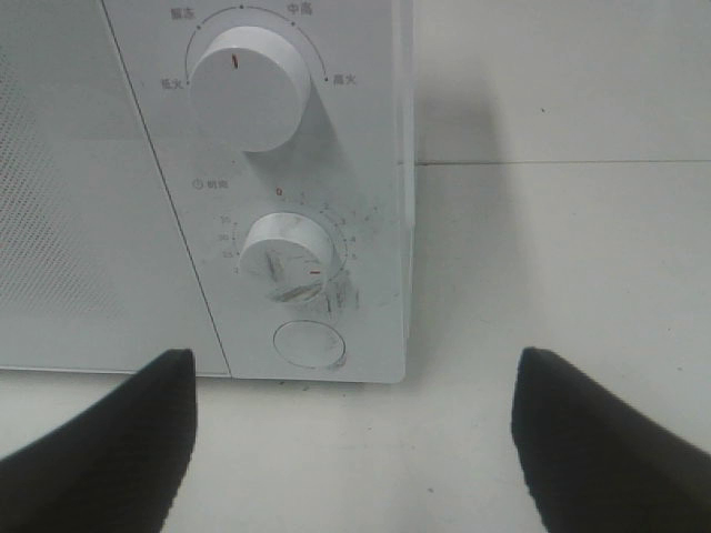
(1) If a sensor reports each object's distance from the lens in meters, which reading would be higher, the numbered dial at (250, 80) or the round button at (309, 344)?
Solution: The round button.
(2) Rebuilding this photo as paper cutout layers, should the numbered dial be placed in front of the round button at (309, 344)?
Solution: Yes.
